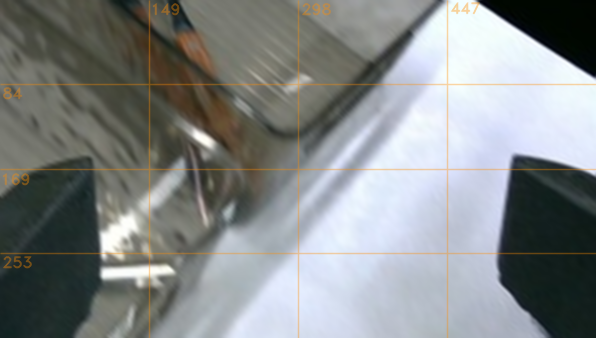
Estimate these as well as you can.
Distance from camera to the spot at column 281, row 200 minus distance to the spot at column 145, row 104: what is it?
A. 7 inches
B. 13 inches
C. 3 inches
C
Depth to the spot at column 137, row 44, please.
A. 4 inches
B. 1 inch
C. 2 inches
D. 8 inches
D
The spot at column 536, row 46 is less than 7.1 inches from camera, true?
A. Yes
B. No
B
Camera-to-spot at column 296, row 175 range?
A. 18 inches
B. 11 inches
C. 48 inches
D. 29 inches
B
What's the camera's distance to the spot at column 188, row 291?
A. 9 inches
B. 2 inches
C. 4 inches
A
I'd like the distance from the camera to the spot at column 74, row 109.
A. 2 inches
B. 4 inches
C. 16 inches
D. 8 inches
D
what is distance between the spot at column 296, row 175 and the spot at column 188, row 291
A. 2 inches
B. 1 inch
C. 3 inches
C
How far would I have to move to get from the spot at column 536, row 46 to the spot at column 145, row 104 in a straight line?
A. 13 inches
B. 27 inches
A
